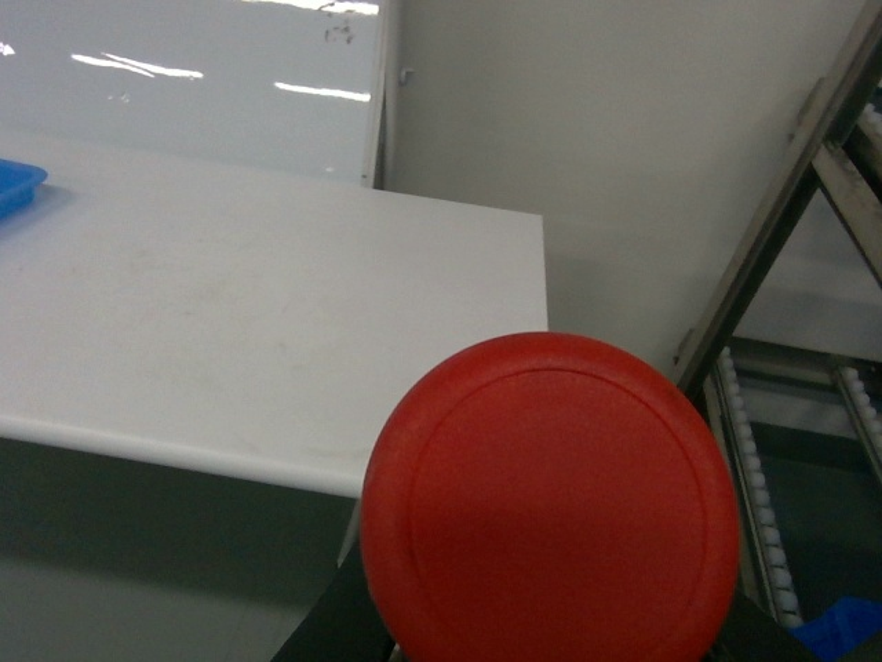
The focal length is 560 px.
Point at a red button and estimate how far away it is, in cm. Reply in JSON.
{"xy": [551, 504], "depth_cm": 6.4}
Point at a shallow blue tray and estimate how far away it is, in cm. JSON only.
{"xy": [17, 186], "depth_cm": 59.7}
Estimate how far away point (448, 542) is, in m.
0.063
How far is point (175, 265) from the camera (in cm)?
57.4
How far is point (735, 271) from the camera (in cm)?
96.7
